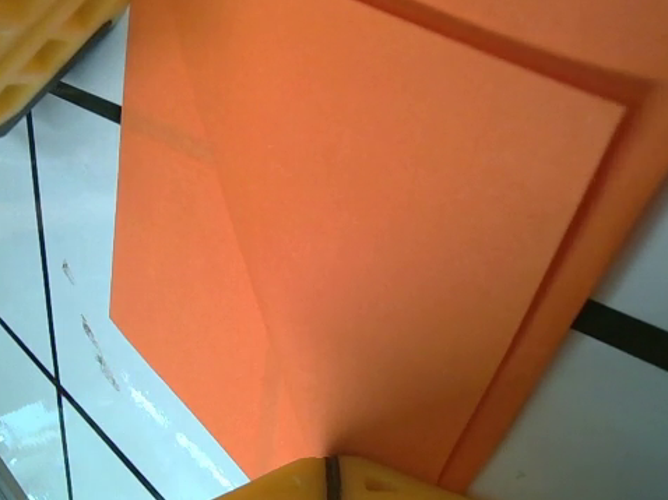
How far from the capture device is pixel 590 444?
0.202 ft

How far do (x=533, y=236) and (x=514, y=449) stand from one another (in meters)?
0.03

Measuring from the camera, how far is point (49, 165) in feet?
0.47

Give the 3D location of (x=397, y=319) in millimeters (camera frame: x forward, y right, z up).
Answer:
(76, 9, -10)

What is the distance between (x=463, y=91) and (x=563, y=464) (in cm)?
4.5

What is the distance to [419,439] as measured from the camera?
0.08 m

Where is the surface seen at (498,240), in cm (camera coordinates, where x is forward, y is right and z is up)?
(6.4, 1.9, 0.1)

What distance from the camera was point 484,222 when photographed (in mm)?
65

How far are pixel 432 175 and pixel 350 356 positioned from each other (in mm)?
32

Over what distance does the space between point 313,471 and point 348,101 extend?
0.05 m

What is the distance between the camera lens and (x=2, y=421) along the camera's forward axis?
9.68 inches

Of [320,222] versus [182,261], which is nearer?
[320,222]

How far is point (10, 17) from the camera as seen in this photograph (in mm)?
67

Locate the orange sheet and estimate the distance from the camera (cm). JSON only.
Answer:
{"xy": [410, 224], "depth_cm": 7.1}

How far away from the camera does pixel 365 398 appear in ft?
0.28

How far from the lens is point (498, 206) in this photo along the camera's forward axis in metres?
0.06

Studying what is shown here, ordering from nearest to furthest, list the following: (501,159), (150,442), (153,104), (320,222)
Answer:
(501,159) < (320,222) < (153,104) < (150,442)

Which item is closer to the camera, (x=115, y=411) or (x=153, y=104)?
(x=153, y=104)
